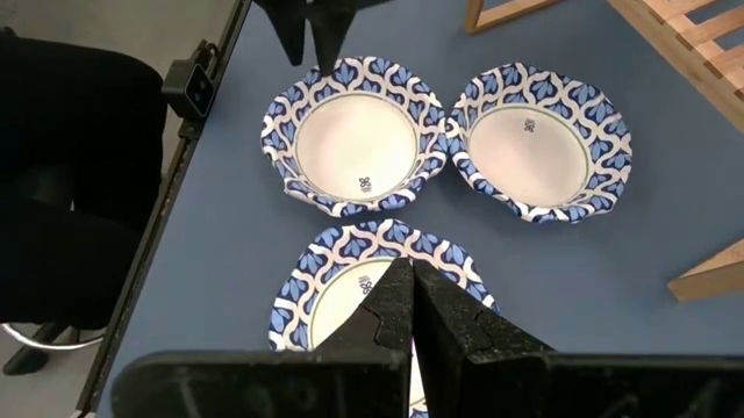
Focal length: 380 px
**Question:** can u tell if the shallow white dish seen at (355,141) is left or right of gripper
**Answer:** Left.

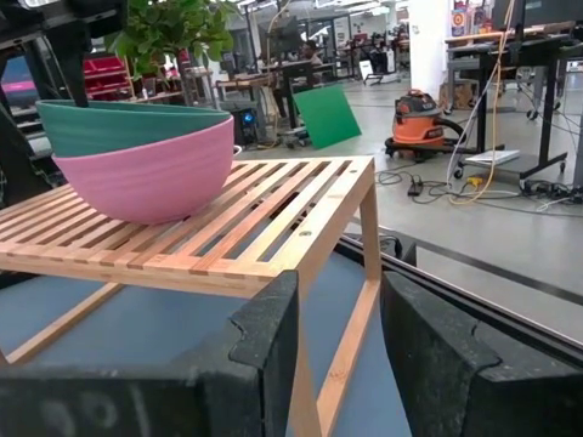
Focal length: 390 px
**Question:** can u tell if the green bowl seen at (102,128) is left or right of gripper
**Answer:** Left.

